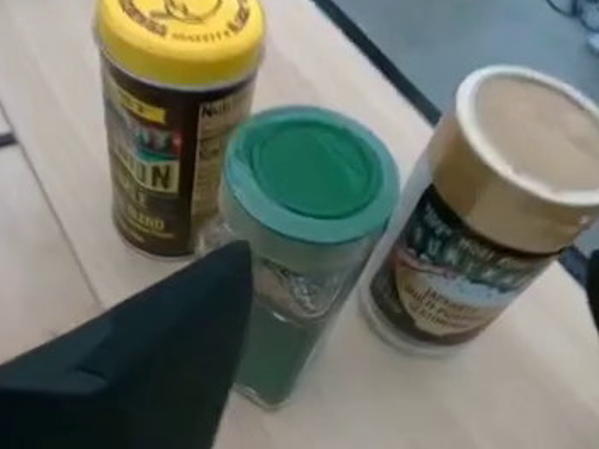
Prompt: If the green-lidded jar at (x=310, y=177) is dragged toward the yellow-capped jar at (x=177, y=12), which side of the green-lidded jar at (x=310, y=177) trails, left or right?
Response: right

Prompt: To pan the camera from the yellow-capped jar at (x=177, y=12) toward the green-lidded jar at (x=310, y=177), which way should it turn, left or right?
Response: right

